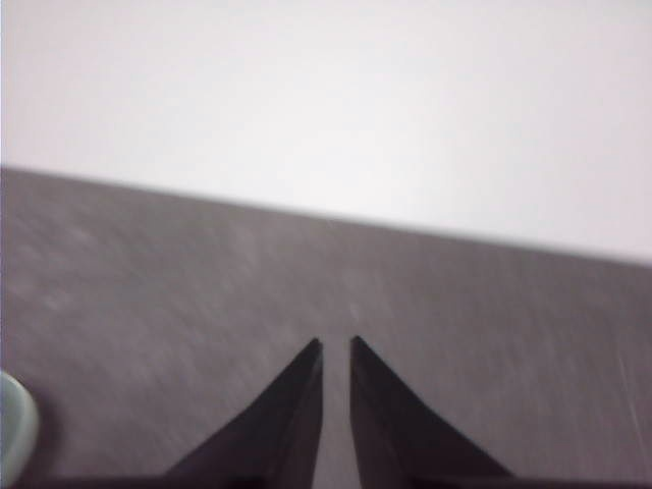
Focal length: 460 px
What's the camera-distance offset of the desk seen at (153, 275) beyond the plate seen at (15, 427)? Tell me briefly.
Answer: 22.8 cm behind.
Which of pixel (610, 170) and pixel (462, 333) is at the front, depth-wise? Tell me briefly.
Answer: The nearer one is pixel (462, 333).
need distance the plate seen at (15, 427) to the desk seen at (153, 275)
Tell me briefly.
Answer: I get 24.6 cm.
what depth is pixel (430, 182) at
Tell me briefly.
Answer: The camera is 70.1 cm from pixel (430, 182).
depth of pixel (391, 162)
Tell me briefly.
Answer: The camera is 70.0 cm from pixel (391, 162).
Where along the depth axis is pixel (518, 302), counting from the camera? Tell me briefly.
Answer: Close to 57.2 cm.
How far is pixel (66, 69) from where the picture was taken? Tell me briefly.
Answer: That's 75.0 cm.
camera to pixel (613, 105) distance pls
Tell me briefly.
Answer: It's 60.1 cm away.
